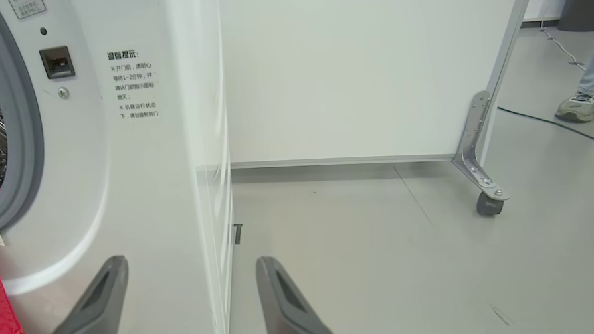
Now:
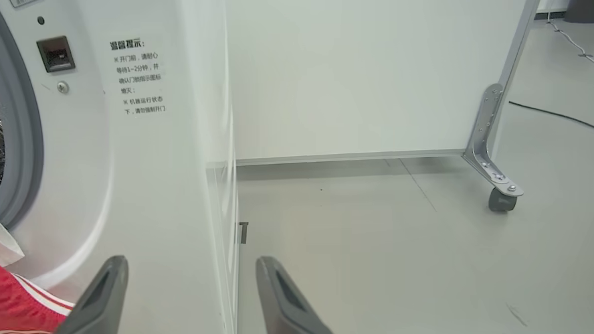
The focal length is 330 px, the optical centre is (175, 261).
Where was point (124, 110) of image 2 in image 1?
[120, 114]
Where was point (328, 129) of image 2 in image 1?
[321, 134]
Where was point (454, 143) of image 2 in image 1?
[444, 148]
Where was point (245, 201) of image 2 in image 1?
[240, 203]
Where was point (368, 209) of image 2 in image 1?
[360, 211]
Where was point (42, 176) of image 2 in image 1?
[42, 175]
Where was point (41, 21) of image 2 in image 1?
[43, 31]
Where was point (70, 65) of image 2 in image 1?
[70, 72]
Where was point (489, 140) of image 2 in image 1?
[477, 146]
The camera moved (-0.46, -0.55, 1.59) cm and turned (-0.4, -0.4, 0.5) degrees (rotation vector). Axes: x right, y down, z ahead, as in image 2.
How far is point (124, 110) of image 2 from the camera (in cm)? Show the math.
In image 1: (120, 114)
Lens distortion: small
With the camera's turn undone = (120, 114) rotated by (0.4, 0.4, -0.5) degrees = (121, 112)
Disparity in x = 121 - 124 = -3 px, too small to triangulate
Depth ~ 21.5 cm
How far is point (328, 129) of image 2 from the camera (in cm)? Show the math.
In image 1: (321, 134)
Lens distortion: small
With the camera's turn undone = (321, 134) rotated by (0.4, 0.4, -0.5) degrees = (323, 130)
Disparity in x = 323 - 328 = -5 px, too small to triangulate
Depth ~ 75.7 cm
